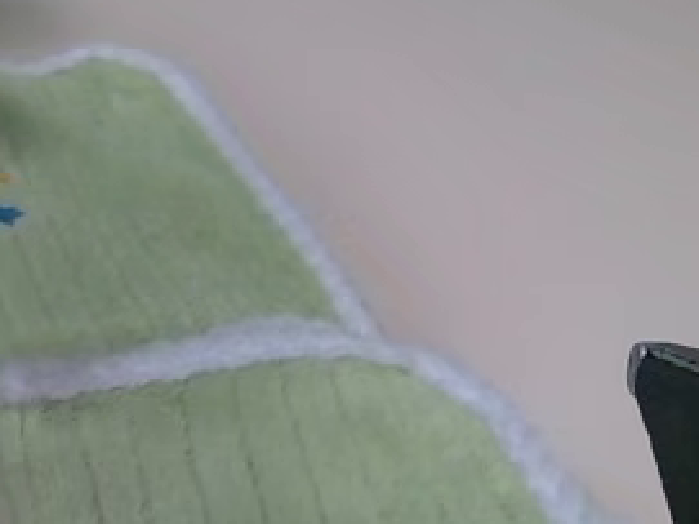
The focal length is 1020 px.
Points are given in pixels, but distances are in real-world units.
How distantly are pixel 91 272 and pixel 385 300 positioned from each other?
0.09 metres

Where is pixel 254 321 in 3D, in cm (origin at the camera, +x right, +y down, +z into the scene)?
(-2.7, 1.7, 28.8)

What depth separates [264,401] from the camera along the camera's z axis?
262 mm

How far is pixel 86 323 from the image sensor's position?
0.897 feet

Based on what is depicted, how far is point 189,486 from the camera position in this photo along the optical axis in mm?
237

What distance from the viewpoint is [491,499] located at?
0.25 meters

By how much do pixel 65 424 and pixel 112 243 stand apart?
0.237 ft

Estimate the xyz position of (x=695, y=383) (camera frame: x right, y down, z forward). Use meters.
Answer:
(0.030, 0.011, 0.096)

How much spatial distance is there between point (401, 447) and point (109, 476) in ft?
0.24

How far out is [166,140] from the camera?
360mm

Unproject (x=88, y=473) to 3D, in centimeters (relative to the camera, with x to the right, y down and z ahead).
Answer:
(-6.2, 5.1, 23.7)

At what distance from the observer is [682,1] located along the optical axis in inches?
21.60

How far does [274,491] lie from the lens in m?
0.24

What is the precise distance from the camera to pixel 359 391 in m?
0.28

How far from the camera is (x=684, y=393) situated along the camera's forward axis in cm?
9.8

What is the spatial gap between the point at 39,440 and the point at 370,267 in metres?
0.12

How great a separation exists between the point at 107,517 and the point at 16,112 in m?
0.19
